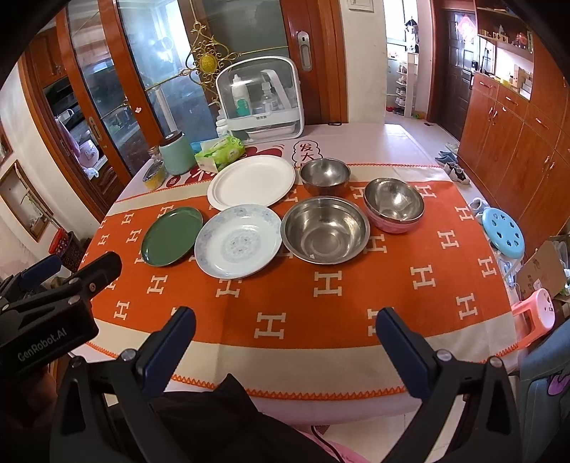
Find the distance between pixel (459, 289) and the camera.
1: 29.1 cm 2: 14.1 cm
1
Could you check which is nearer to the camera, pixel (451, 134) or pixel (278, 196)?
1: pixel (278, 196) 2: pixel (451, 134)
1
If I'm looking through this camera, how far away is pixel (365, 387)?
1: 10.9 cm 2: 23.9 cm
2
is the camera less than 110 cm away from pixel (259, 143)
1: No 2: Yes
2
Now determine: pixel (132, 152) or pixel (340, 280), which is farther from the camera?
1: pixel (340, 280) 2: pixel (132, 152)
2
